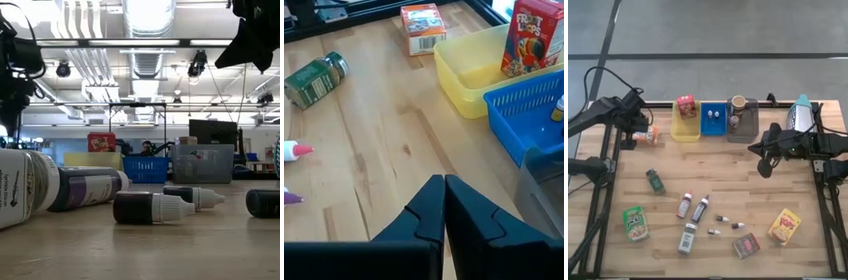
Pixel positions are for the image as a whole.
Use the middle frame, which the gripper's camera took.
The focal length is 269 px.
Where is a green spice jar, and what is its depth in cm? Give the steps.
Location: (314, 80)
Edge pixels: (288, 98), (345, 60)
Size in pixels = √((345 − 288)² + (98 − 60)²) = 69 px
True size ≈ 11.2 cm
Depth = focal length × true size / size in pixels = 269 × 11.2 / 69 = 43.7 cm
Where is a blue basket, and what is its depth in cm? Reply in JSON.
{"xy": [561, 120], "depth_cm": 39.4}
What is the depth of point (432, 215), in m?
0.071
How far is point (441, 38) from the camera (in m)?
0.495
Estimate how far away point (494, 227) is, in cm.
6.4
